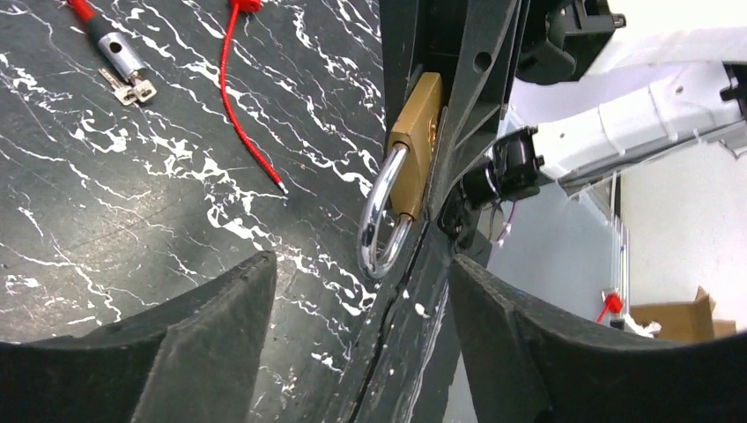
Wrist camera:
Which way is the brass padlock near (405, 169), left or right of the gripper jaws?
Right
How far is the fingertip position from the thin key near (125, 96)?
34.0 centimeters
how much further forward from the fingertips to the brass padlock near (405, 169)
5.0 centimeters
